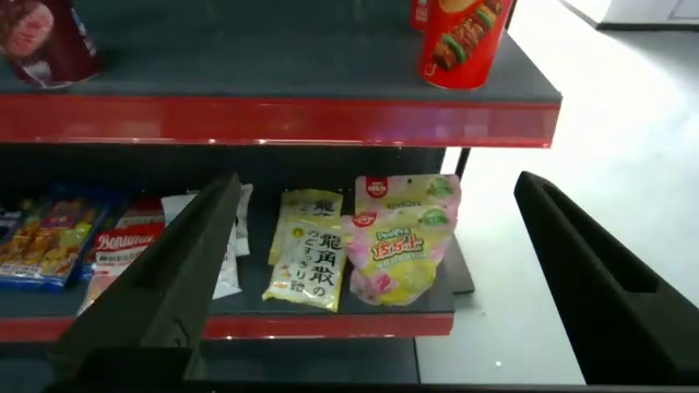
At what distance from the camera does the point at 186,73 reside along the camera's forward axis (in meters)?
0.331

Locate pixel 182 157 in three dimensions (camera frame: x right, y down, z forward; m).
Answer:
(-0.348, -0.082, 0.766)

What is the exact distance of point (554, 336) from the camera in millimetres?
1091

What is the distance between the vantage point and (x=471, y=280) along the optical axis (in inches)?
47.58

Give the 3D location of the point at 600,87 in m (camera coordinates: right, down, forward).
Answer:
(1.567, -0.670, 2.194)

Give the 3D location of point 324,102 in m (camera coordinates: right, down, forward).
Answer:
(-0.018, -0.080, 0.305)

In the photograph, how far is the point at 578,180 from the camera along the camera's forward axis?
5.383ft

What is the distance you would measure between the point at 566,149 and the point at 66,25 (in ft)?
6.549

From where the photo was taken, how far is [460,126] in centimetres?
31.9

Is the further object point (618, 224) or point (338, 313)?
point (618, 224)

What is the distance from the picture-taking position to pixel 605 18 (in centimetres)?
296.8

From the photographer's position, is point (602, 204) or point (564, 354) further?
point (602, 204)

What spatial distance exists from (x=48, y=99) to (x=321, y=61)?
0.776 feet

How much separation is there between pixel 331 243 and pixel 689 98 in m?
2.637

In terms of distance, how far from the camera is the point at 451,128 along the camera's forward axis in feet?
1.048

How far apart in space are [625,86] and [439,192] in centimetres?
237.9

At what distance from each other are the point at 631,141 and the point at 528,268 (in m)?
1.156

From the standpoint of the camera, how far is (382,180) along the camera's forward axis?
57.3 cm

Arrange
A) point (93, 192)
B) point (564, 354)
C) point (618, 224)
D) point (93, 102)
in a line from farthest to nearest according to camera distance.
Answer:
point (618, 224) > point (564, 354) > point (93, 192) > point (93, 102)

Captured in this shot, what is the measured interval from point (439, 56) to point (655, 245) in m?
1.642

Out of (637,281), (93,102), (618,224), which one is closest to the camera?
(637,281)

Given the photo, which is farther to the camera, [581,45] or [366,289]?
[581,45]

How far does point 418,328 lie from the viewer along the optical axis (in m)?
0.640
